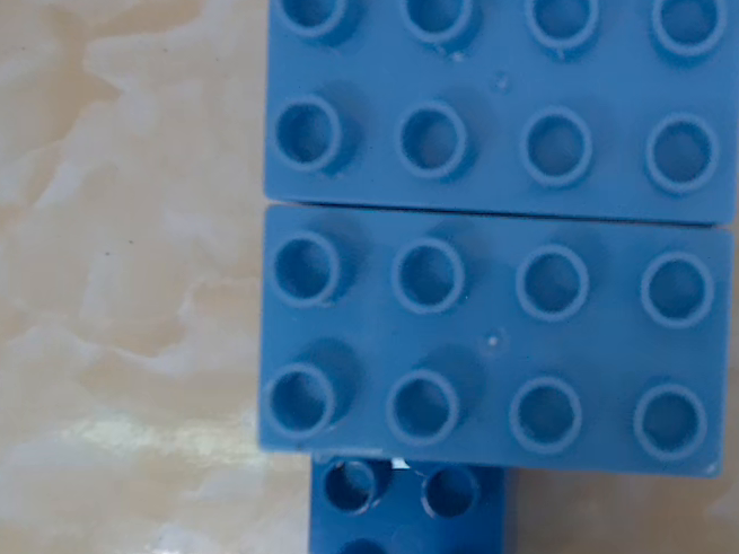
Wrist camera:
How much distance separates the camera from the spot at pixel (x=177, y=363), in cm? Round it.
16 cm
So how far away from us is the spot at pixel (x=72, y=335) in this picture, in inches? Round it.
7 in
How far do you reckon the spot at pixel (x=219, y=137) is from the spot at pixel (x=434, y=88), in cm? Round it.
6 cm
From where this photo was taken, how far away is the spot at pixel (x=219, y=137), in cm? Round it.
16 cm
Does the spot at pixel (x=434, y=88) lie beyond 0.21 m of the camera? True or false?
False
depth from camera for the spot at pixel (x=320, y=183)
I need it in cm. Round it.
11 cm
